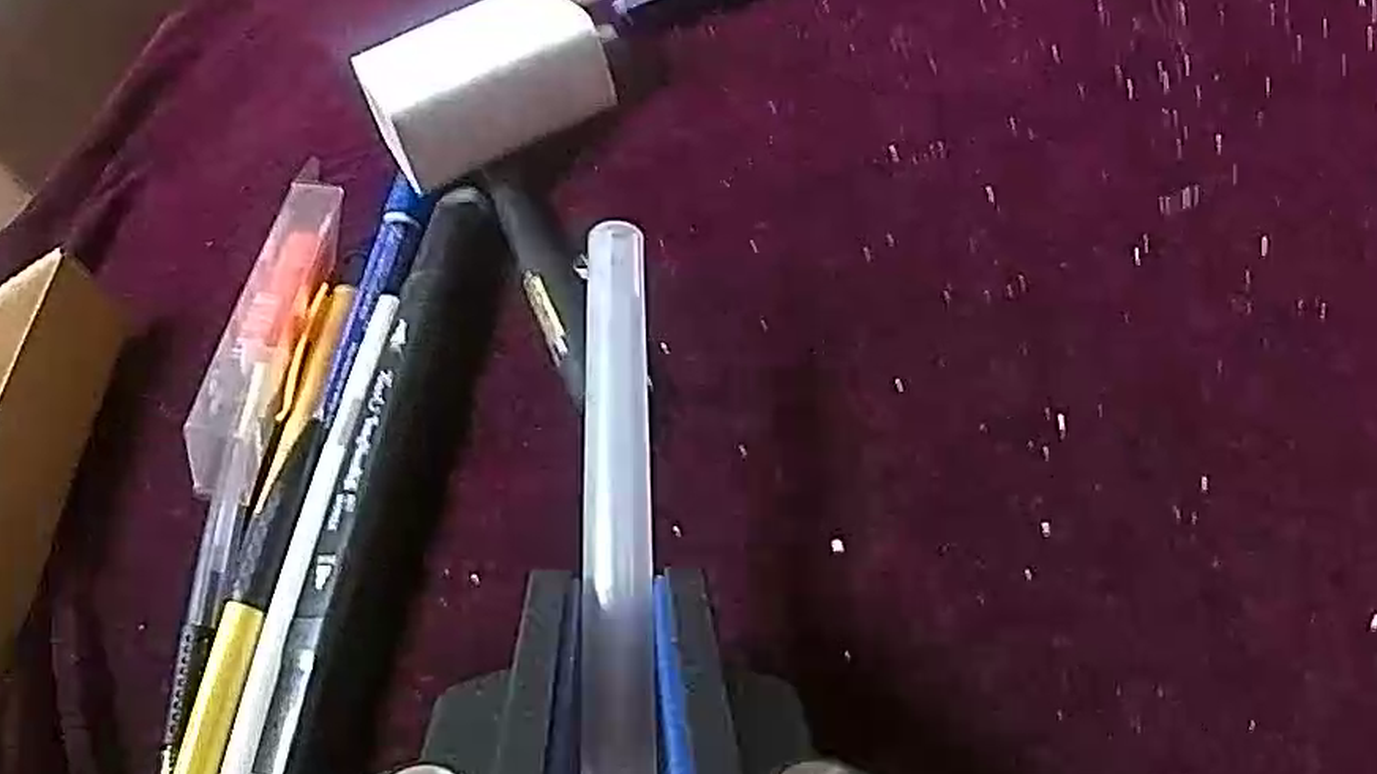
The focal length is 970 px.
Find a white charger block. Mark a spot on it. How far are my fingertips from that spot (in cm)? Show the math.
Where the fingertips would meet: pixel (623, 610), depth ≈ 12.9 cm
White charger block: pixel (510, 67), depth ≈ 22.6 cm
Forward = object depth - fingertip depth = 22.6 - 12.9 = 9.7 cm
Right of the fingertips ≈ -2.6 cm
Down from the fingertips ≈ -10.2 cm
Distance = sqrt(forward^2 + right^2 + down^2) = sqrt(9.7^2 + (-2.6)^2 + (-10.2)^2) = 14.3 cm
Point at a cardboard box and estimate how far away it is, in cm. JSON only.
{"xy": [19, 367], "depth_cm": 26.1}
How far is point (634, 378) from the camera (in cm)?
14.0
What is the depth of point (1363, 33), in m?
0.14
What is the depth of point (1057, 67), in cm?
17.4
